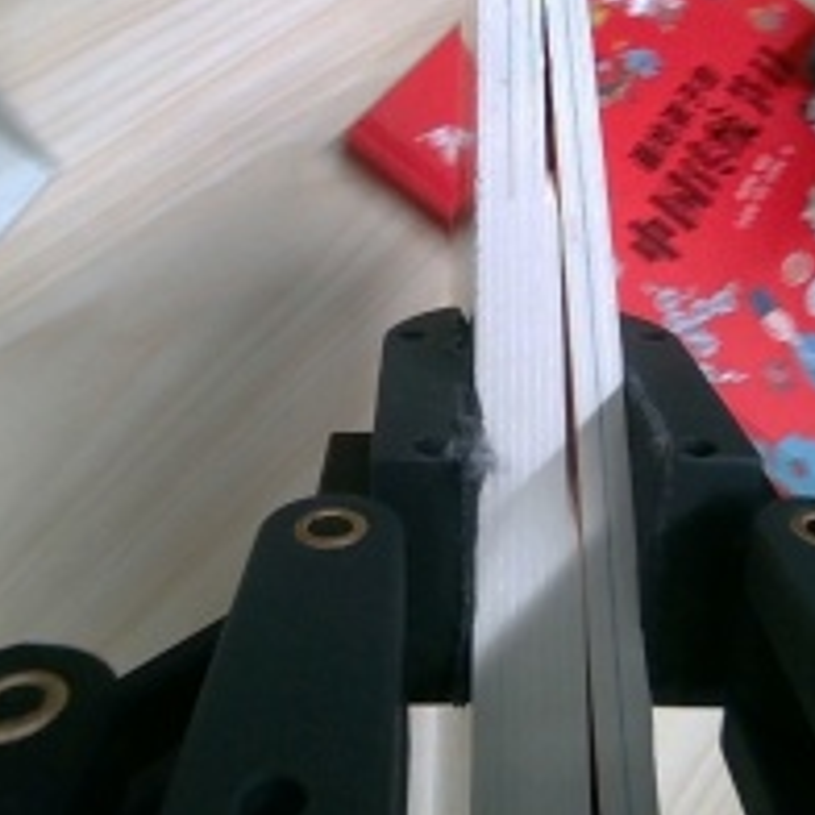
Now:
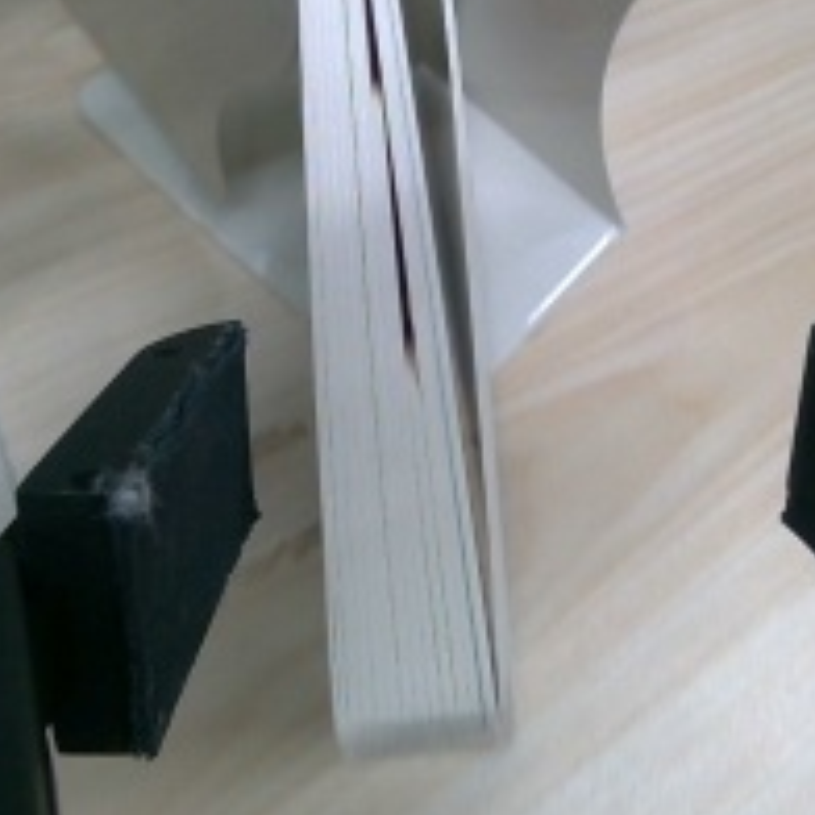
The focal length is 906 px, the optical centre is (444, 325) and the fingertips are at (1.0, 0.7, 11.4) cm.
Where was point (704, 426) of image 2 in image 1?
[154, 357]
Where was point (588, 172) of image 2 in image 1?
out of view
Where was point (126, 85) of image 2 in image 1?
out of view
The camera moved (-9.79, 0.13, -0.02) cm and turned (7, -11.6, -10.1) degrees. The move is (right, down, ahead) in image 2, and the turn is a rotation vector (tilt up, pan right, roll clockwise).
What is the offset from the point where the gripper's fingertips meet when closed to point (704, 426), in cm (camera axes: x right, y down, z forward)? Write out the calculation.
Same point in image 1: (154, 357)
Lens distortion: small
With the camera's turn undone = (154, 357) rotated by (-7, 11.6, 10.1) degrees = (333, 431)
Disparity in x = 333 − 704 = -371 px
Pixels from centre = 333 − 444 = -111 px
Depth = (focal length × move right − pixels from centre × move ahead) ÷ disparity = (906 × (-9.79) − (-111) × (-0.02)) ÷ (-371) = (-8869.74 − 2.22) ÷ (-371) = -8871.96 ÷ (-371) = 23.9 cm
Right of the camera = (x − centre x) × depth ÷ focal length = (704 − 444) × 23.9 ÷ 906 = 6.9 cm
Down from the camera = (y − centre y) × depth ÷ focal length = (426 − 325) × 23.9 ÷ 906 = 2.7 cm
Offset = (right, down, depth) − fingertips = (6.9, 2.7, 23.9) − (1.0, 0.7, 11.4) = (5.9, 2.0, 12.5) cm
Is that point where the fingertips would close? no
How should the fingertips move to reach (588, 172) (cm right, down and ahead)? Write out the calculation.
Same point in image 1: out of view, so can't triangulate
Depth ≈ 25.3 cm
Right of the camera = (x − centre x) × depth ÷ focal length = (588 − 444) × 25.3 ÷ 906 = 4.0 cm
Down from the camera = (y − centre y) × depth ÷ focal length = (172 − 325) × 25.3 ÷ 906 = -4.3 cm
Offset = (right, down, depth) − fingertips = (4.0, -4.3, 25.3) − (1.0, 0.7, 11.4) = (3.0, -5.0, 13.9) cm
Is that point where the fingertips would close? no
